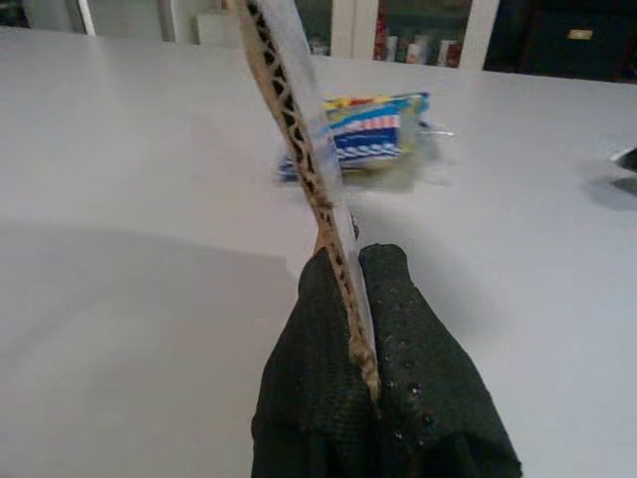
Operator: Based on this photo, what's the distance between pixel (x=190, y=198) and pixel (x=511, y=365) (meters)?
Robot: 0.192 m
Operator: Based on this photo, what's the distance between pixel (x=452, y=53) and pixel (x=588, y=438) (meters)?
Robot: 1.128 m
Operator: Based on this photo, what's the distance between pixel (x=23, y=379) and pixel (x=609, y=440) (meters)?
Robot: 0.198 m
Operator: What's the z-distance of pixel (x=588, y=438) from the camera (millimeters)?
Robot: 132 mm
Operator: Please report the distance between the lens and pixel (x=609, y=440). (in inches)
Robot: 5.2 in
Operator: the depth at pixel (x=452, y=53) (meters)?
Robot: 1.071 m
